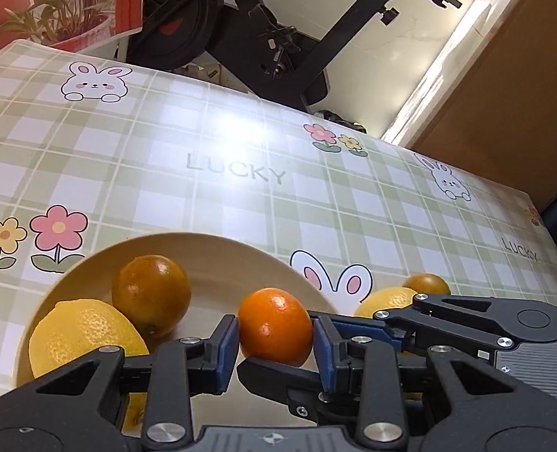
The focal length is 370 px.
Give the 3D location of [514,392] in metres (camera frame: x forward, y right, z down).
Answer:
(0.062, 0.052, 0.036)

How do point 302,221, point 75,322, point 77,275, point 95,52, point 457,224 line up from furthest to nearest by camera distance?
point 95,52, point 457,224, point 302,221, point 77,275, point 75,322

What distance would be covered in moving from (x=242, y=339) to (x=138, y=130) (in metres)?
0.229

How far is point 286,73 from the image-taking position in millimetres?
995

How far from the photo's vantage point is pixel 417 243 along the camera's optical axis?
0.350 meters

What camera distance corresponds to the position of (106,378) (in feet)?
0.251

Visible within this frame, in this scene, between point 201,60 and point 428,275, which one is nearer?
point 428,275

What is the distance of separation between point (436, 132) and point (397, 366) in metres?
0.660

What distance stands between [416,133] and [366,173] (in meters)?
0.379

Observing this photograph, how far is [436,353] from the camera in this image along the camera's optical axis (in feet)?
0.299

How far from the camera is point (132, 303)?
16.8 cm

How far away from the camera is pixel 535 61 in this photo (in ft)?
1.557

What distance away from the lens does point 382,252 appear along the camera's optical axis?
32.2 centimetres

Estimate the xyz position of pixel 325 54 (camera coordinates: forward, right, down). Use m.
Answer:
(0.916, 0.129, -0.466)

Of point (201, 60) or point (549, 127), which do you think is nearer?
point (549, 127)

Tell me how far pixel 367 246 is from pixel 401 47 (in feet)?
3.322

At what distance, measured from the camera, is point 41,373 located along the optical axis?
0.393 feet

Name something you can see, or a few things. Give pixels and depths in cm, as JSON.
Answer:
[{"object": "beige plate", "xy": [228, 257], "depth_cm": 22.6}, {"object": "small orange", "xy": [275, 327], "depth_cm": 14.8}, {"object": "darker orange", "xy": [151, 294], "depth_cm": 17.2}, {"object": "lemon", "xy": [85, 341], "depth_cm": 13.2}]
